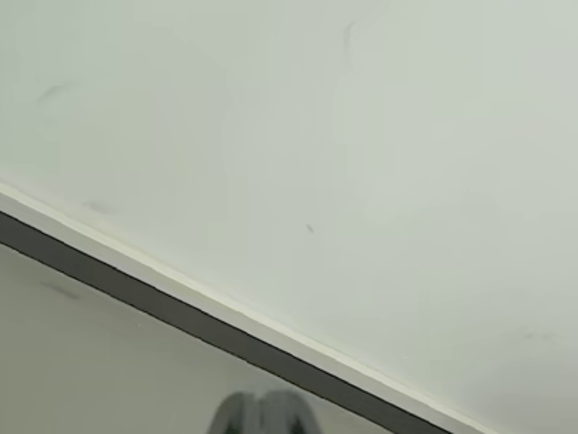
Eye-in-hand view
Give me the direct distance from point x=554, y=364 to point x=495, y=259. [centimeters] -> Approx. 17.7 cm
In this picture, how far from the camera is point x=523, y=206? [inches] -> Approx. 28.6 in
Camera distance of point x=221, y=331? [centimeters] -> Approx. 81.7 cm
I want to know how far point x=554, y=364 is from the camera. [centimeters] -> Approx. 82.9 cm
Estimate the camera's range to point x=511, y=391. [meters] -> Approx. 0.853 m
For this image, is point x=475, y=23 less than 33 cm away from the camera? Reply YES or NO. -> NO
